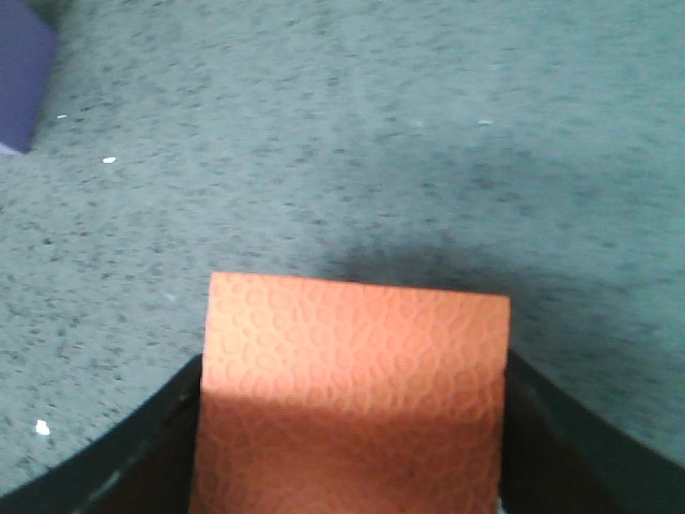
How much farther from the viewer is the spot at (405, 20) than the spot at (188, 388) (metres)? About 0.130 meters.
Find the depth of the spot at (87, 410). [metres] I'd estimate 0.206 meters.
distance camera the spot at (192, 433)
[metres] That's 0.096 meters.
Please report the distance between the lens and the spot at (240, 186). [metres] Maybe 0.219 meters.
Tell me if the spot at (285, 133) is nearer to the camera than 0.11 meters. No
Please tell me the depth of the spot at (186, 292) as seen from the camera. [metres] 0.211 meters or so.
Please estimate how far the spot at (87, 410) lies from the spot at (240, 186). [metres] The distance is about 0.105 meters.
